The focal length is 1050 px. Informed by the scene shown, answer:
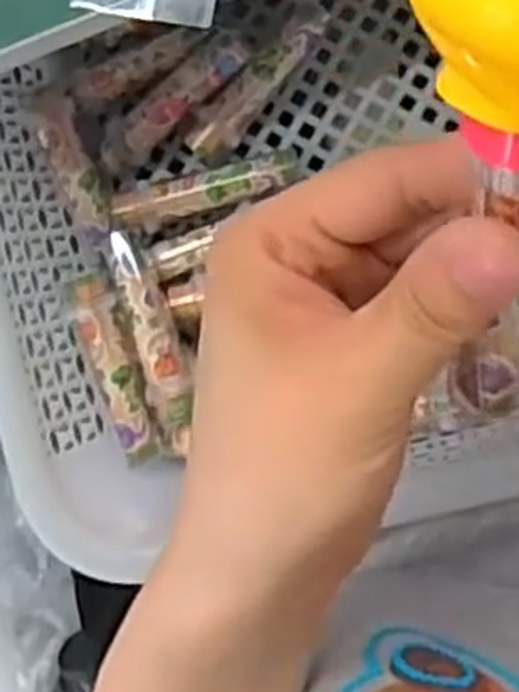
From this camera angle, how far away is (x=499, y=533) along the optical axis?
380 millimetres

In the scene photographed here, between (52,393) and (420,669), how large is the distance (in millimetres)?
192

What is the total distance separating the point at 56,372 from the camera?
434mm

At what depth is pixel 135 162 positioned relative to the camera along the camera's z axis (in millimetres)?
453

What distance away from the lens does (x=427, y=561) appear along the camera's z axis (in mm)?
395

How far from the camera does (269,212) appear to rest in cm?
23.2

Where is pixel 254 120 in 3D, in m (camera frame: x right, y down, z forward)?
(-0.002, -0.097, 0.441)

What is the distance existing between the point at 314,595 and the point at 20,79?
10.95 inches

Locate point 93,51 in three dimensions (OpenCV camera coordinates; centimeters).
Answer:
(-7.6, -13.4, 46.5)

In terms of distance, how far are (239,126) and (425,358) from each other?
0.249 metres

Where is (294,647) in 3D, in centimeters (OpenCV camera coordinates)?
(0.9, 7.5, 28.5)

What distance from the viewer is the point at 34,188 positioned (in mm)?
446

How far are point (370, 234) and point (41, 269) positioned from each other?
23.9 cm

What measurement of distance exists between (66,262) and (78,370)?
4.7 cm

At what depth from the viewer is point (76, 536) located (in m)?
0.417

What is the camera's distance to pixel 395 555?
0.395 meters

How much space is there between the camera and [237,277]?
0.234 meters
